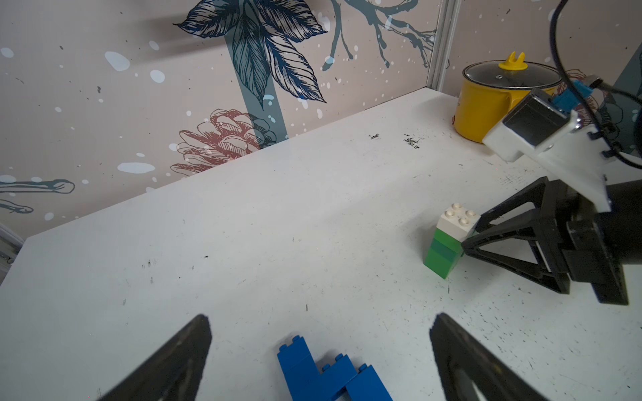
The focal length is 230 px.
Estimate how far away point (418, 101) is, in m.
0.715
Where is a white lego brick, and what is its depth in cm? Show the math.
Position in the image: (458, 220)
Edge pixels: (449, 235), (466, 208)
Size in pixels = √((466 - 449)² + (235 - 208)²) = 32 px
Real size ≈ 3.6 cm
Distance from the camera = focal length · real size / size in pixels = 230 · 3.6 / 32 = 25.9 cm
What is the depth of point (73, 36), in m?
0.380
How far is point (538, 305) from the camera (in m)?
0.273
